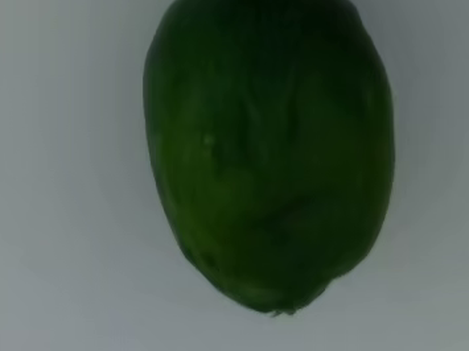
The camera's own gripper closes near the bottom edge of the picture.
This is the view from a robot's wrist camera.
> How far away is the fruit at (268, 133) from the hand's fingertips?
Approximately 4.9 cm
